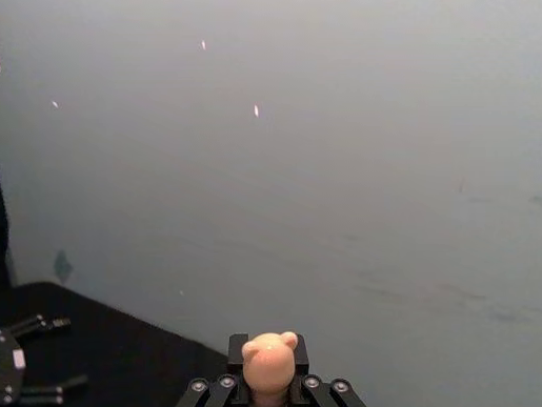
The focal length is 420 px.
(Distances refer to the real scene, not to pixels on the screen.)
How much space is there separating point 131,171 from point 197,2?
0.899 feet

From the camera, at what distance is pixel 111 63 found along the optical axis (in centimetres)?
62.7

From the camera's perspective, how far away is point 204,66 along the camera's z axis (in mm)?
539

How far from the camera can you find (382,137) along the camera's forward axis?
0.440 metres

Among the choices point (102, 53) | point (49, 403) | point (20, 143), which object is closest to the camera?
point (49, 403)

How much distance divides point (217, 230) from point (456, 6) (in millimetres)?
381

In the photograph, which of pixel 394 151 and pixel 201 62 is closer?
pixel 394 151

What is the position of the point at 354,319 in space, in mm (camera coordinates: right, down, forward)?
(99, 139, 498)

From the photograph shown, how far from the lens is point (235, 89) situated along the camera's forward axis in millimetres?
522

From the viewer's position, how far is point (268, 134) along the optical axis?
0.509 m

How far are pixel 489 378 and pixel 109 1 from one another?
686mm

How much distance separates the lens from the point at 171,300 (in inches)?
26.21

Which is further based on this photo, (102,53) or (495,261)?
(102,53)

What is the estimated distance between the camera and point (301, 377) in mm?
140

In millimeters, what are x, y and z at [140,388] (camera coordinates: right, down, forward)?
(-174, 248, 535)

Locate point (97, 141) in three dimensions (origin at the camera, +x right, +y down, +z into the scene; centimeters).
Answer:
(-29.1, -10.4, 68.0)

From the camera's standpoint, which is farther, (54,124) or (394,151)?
(54,124)

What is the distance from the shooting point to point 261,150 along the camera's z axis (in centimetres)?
51.9

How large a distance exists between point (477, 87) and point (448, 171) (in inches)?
3.15

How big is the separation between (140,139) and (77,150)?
0.167 m

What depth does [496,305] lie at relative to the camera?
41.5cm

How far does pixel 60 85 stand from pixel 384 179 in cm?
57.7

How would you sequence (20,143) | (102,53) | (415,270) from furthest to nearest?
1. (20,143)
2. (102,53)
3. (415,270)
